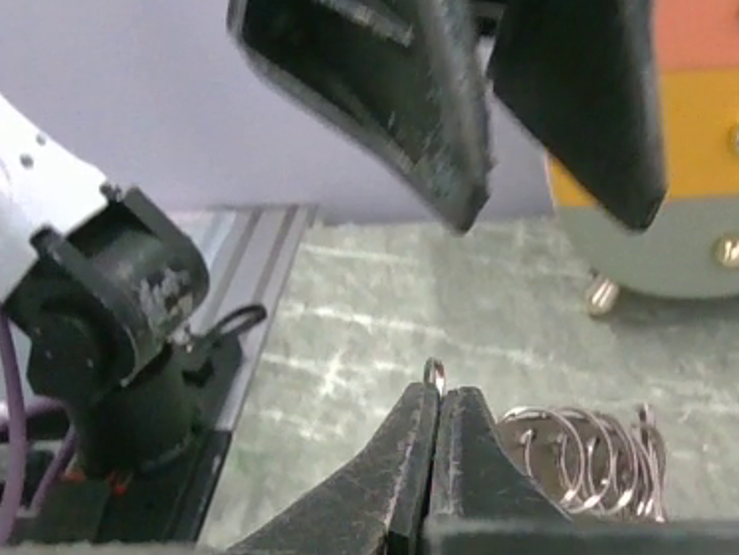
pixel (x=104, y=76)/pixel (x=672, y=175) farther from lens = pixel (x=104, y=76)
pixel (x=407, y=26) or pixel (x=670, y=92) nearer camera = pixel (x=407, y=26)
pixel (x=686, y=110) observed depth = 47.4 cm
